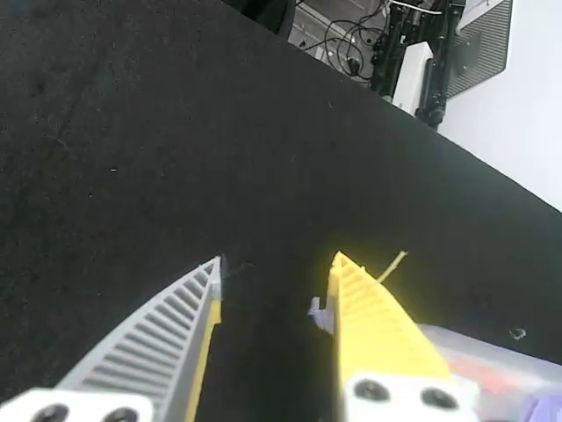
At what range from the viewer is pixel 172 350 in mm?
91

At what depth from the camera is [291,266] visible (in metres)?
0.354

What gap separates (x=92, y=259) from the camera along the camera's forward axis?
0.300 meters

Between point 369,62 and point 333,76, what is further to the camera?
point 369,62

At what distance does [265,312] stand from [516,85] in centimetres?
83.4

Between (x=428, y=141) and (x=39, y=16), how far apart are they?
38.6 centimetres

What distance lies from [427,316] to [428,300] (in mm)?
16

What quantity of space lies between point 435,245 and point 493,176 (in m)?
0.122

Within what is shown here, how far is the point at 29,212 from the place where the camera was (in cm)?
29.2

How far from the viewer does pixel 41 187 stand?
29.8cm

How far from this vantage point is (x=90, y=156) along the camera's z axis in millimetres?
314

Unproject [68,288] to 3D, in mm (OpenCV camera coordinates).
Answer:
(-147, 60, 291)

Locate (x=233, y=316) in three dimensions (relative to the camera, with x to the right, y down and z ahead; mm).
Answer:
(-32, 91, 328)

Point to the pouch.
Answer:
[474,364]

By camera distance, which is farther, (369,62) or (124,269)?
(369,62)

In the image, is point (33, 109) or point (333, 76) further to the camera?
point (333, 76)

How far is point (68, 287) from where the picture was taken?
291 millimetres

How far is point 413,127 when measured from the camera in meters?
0.434
